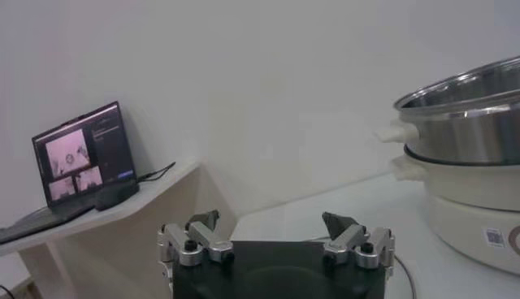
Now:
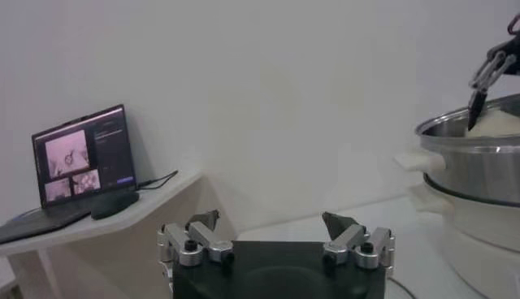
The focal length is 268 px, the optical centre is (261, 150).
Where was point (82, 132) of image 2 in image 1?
[80, 131]
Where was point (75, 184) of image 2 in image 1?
[78, 181]
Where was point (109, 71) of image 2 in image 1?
[101, 69]
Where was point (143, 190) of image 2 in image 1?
[143, 182]
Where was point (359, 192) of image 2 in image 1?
[352, 171]
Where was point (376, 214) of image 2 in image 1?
[368, 191]
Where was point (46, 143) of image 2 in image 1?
[47, 144]
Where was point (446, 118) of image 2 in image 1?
[424, 92]
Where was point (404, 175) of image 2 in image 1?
[394, 152]
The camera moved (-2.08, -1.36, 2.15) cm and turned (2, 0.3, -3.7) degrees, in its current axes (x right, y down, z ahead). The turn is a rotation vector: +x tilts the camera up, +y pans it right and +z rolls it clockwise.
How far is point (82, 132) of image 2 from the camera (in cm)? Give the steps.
In image 1: (80, 131)
Lens distortion: small
Corrected for the turn = (80, 131) rotated by (-2, -0.3, 3.7) degrees = (80, 129)
Shift in y = 129 - 132 = -3 px, too small to triangulate
Depth: about 83.9 cm
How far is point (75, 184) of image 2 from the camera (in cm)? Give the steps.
In image 1: (78, 181)
Lens distortion: small
Corrected for the turn = (78, 181) rotated by (-2, -0.3, 3.7) degrees = (73, 179)
Shift in y = 179 - 184 = -5 px, too small to triangulate
Depth: about 83.6 cm
